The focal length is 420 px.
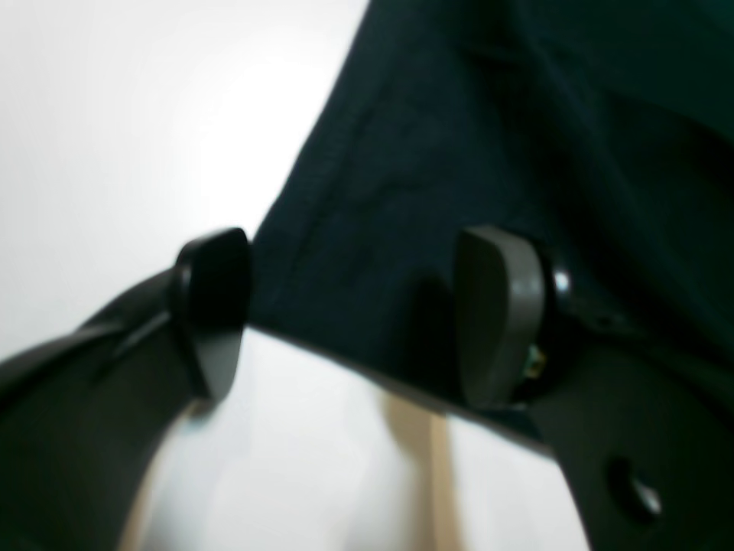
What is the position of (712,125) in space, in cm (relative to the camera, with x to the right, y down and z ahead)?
(14.9, -6.5, 18.2)

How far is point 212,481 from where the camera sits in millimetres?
107

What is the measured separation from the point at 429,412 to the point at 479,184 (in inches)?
3.18

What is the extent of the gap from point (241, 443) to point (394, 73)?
0.13 meters

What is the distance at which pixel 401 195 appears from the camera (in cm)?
13.9

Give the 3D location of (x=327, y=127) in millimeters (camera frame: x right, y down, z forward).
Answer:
(-13, -47, 132)

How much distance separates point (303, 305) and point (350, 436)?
40mm

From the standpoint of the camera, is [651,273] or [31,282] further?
[651,273]

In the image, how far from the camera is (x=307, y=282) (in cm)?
12.3

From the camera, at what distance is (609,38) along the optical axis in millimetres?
178

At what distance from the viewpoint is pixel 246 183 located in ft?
0.40

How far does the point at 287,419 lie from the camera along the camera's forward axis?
0.375ft

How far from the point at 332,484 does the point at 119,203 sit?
0.10 metres

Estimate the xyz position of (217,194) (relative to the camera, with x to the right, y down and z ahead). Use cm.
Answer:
(-4.3, -2.3, 11.9)

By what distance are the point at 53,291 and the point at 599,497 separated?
13.0cm

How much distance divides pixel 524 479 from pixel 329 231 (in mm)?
98

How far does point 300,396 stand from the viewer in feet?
0.38

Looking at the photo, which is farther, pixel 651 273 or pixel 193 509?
pixel 651 273

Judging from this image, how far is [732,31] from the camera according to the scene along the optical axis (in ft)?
0.65

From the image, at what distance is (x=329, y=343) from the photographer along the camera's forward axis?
121 mm
